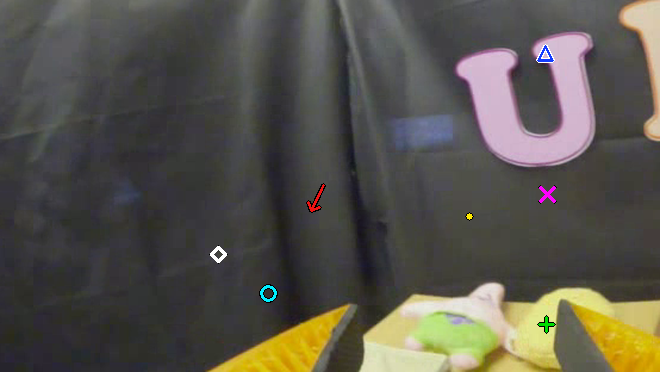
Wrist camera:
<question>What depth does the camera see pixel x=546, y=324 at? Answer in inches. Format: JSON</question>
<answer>{"value_in": 18.5}</answer>
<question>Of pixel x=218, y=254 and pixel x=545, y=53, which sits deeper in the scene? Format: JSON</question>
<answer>{"value": "pixel x=218, y=254"}</answer>
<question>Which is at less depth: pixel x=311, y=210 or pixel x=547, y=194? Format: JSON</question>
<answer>{"value": "pixel x=547, y=194"}</answer>
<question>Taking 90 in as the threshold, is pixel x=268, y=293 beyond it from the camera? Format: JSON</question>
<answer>{"value": false}</answer>
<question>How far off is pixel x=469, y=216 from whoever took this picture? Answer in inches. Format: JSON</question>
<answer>{"value_in": 35.2}</answer>
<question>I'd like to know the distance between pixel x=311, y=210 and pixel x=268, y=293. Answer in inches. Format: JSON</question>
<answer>{"value_in": 10.2}</answer>
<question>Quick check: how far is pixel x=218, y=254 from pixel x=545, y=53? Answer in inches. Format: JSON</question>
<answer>{"value_in": 34.5}</answer>
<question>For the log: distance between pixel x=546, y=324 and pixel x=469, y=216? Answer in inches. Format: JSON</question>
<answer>{"value_in": 17.8}</answer>
